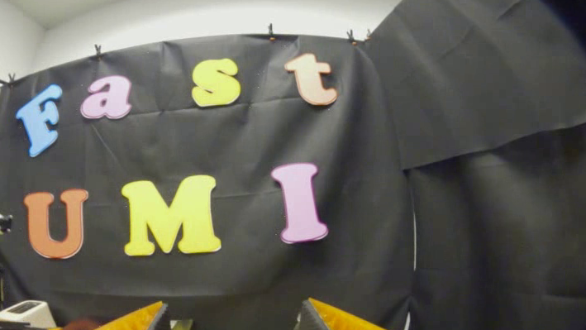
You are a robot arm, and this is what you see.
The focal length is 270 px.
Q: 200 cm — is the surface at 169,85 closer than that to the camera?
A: Yes
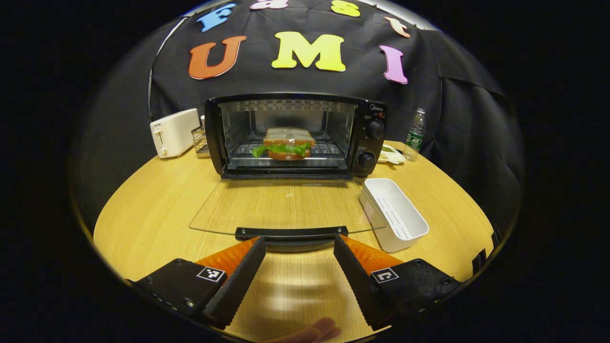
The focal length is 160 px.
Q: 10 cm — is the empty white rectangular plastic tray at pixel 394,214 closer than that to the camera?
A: No
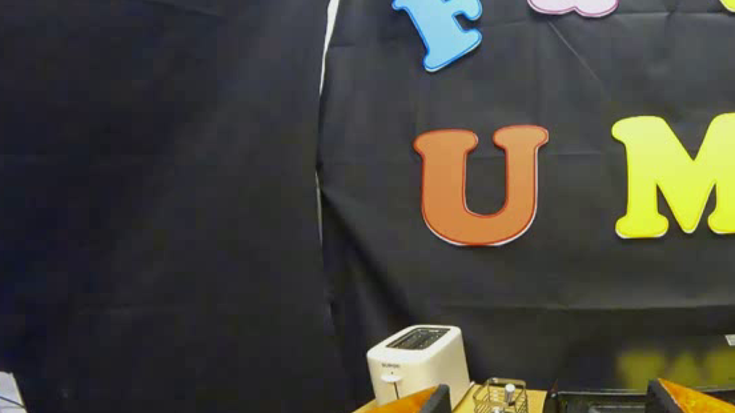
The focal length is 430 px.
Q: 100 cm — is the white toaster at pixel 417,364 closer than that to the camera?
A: Yes
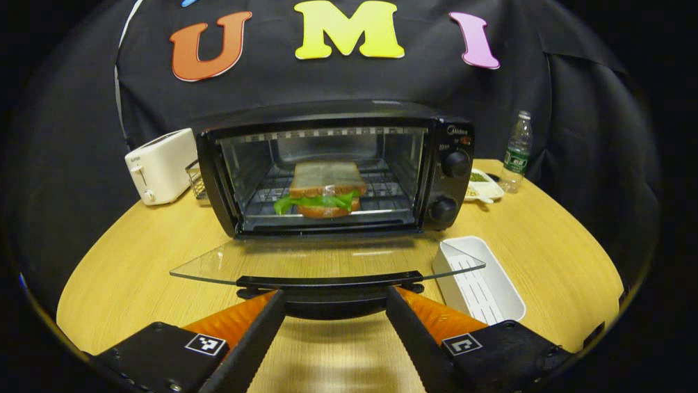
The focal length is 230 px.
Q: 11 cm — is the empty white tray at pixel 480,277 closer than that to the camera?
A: No
